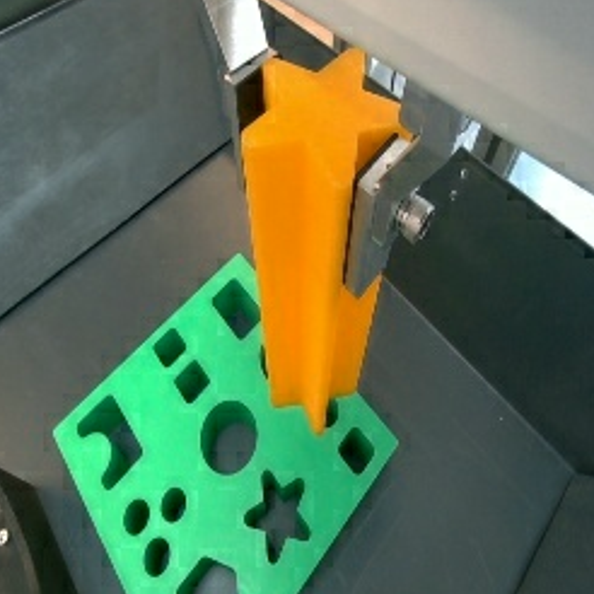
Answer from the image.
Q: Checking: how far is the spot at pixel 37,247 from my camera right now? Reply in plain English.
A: The scene depth at the spot at pixel 37,247 is 464 mm.
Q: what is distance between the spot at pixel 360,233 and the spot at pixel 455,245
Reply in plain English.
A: Measured point to point, the spot at pixel 360,233 and the spot at pixel 455,245 are 295 mm apart.
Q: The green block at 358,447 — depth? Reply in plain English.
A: The scene depth at the green block at 358,447 is 373 mm.
